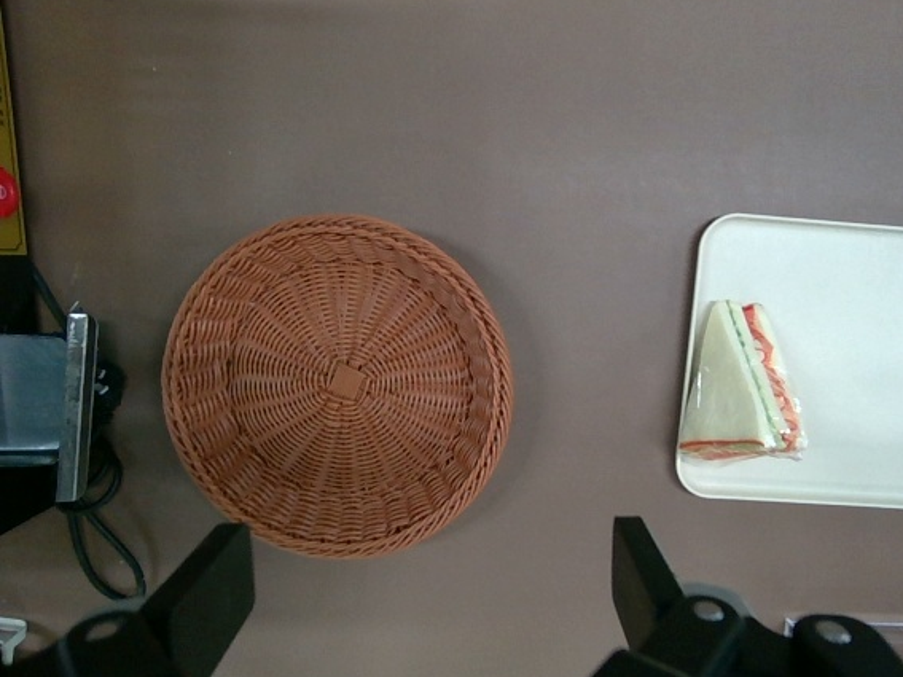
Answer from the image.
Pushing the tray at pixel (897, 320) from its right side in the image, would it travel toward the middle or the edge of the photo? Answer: the middle
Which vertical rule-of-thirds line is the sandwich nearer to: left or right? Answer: right
